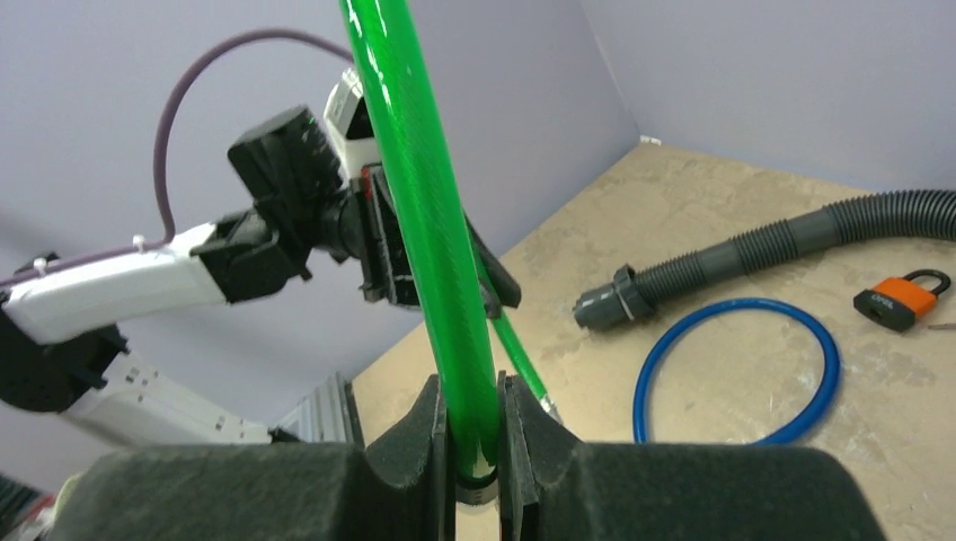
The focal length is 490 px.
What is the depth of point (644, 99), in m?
0.855
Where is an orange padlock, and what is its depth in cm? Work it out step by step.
Pixel: (897, 301)
Edges: (895, 277), (916, 321)
Span in the image = √((916 - 895)² + (321 - 277)²) = 49 px
Physical span ≈ 4.5 cm
Depth = focal length · physical span / span in the image = 490 · 4.5 / 49 = 45.0 cm
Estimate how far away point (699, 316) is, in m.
0.563
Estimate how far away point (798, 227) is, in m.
0.532
